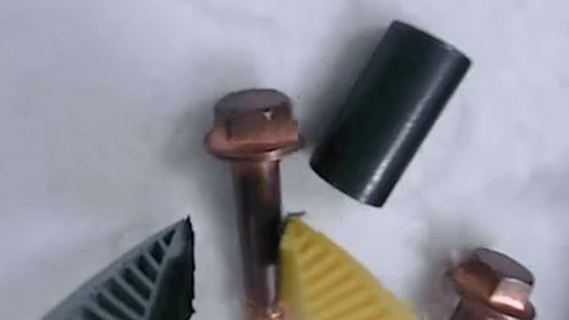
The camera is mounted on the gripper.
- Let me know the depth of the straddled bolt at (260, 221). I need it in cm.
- About 13.7 centimeters.
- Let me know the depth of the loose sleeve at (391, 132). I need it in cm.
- About 13.2 centimeters.
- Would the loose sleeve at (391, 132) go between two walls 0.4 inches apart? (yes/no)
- No.
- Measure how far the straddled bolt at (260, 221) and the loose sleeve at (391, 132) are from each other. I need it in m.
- 0.036 meters or so.
